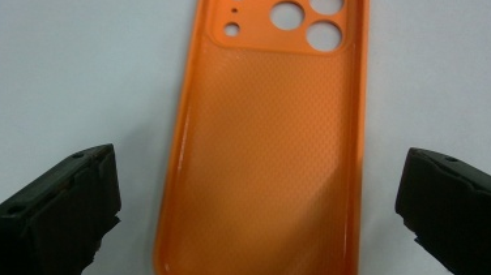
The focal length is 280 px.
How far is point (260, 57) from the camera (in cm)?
13.1
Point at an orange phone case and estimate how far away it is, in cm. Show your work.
Pixel: (268, 151)
Endpoints: (173, 140), (362, 149)
Size in the image = sqrt((362 - 173)^2 + (149 - 140)^2) = 189 px
Real size: about 7.9 cm
Distance from the camera = focal length * real size / size in the image = 280 * 7.9 / 189 = 11.7 cm
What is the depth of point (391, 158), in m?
0.117
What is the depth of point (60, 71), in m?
0.140
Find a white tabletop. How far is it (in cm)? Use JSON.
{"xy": [52, 68], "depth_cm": 14.0}
